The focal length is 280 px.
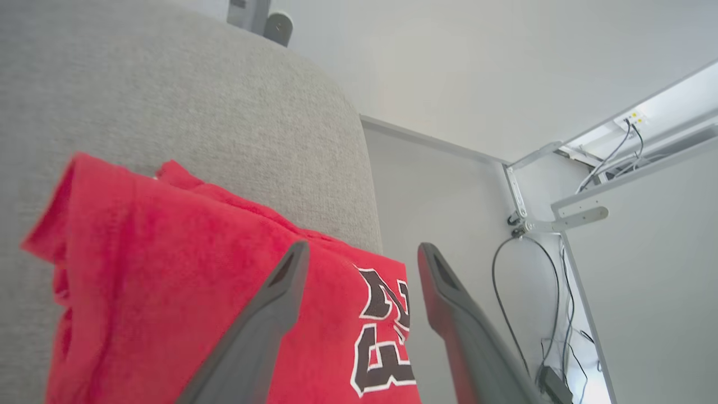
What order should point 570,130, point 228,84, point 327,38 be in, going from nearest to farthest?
point 228,84 → point 327,38 → point 570,130

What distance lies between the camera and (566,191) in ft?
3.30

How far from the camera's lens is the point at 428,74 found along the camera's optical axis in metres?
0.61

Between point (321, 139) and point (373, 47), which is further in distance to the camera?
point (373, 47)

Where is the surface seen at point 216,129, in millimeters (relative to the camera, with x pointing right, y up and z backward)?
(-113, 58, -219)

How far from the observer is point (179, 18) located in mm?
250

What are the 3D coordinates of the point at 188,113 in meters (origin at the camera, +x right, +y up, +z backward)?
(-0.132, 0.069, -0.211)

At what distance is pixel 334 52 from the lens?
0.56 metres

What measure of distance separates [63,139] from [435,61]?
23.93 inches

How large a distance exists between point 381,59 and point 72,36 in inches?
19.81

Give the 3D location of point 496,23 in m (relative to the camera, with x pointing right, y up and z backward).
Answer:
(0.262, 0.342, -0.516)

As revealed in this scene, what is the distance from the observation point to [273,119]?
256mm

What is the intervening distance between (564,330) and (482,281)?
30.3cm

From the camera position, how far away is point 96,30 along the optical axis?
0.656 feet

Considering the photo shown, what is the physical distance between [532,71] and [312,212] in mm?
638

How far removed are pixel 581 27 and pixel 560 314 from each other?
0.71 metres

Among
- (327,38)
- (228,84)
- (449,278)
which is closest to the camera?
(449,278)

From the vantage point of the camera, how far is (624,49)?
55.4 centimetres

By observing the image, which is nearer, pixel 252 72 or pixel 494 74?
pixel 252 72

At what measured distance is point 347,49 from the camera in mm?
558

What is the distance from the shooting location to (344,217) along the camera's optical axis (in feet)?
0.83
